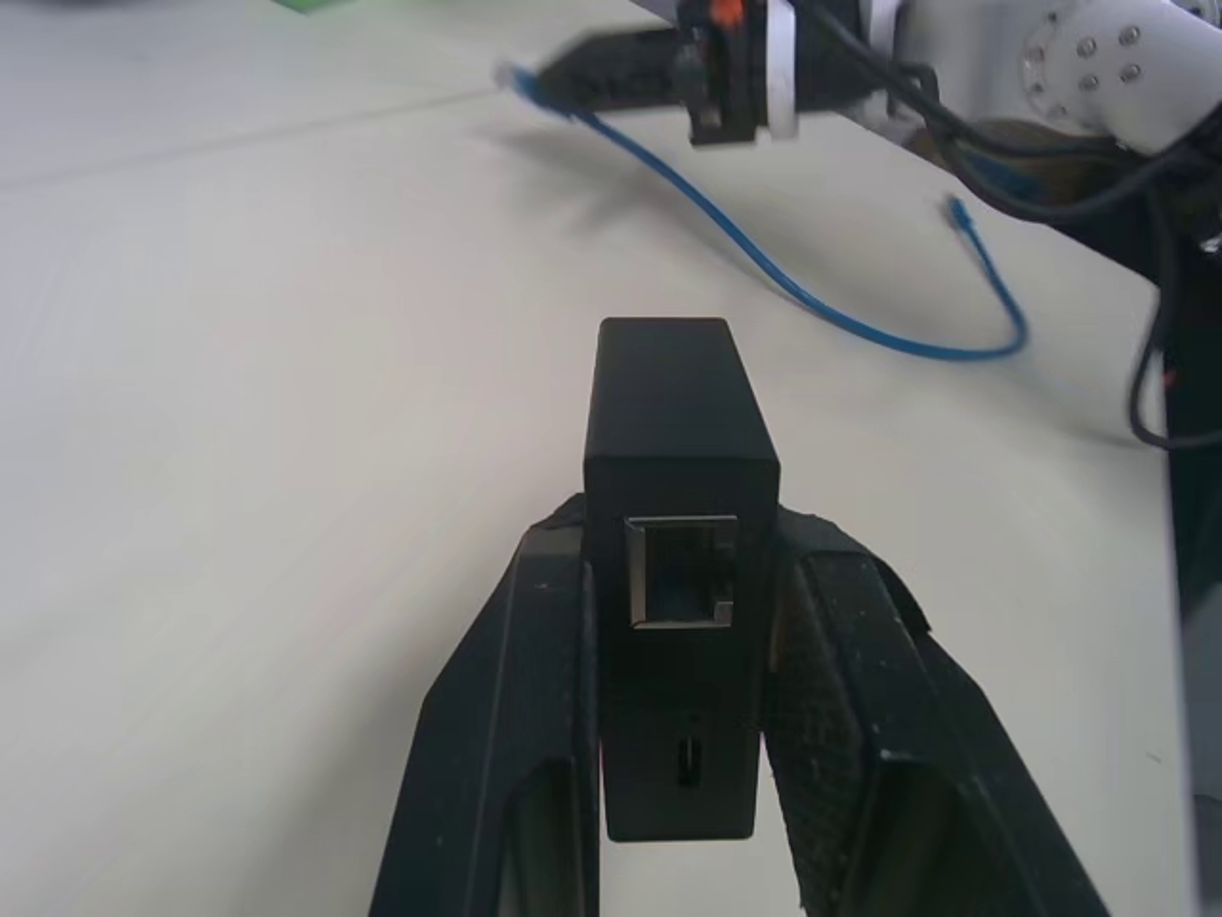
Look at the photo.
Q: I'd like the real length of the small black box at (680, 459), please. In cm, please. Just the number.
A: 6.9
